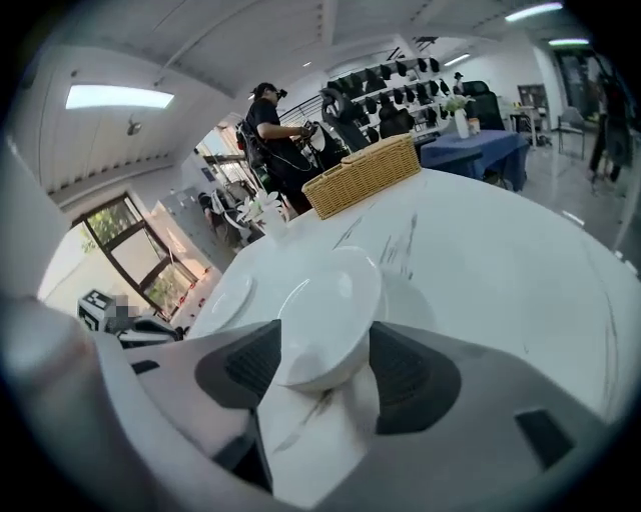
Of the spot at column 237, row 300 and the wicker basket at column 365, row 171, the camera is closer to the spot at column 237, row 300.
As the crow flies, the spot at column 264, row 270 to the wicker basket at column 365, row 171 is 0.33 m.
The spot at column 417, row 195 lies at roughly 0.26 m from the camera.
Relative to the camera, the spot at column 192, row 272 sits at a depth of 2.32 m.
The spot at column 412, row 258 has a depth from the camera of 0.16 m.
The spot at column 188, row 257 sits deeper in the scene than the spot at column 433, row 299, by 2.03 m.
